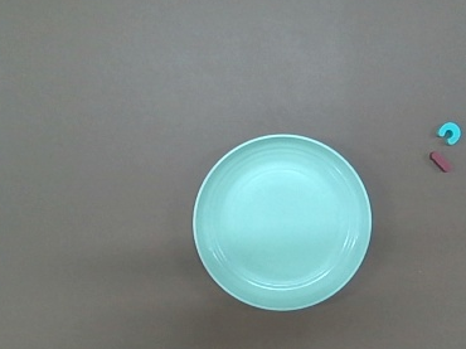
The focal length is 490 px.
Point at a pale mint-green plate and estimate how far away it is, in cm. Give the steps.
Pixel: (281, 211)
Endpoints: (193, 223), (370, 223)
Apparent span = 370 − 193 = 177 px
Real span ≈ 19.6 cm
Distance = focal length × real span / apparent span = 490 × 19.6 / 177 = 54.3 cm
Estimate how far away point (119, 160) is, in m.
0.551
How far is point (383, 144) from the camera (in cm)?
55.5
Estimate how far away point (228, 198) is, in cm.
55.2
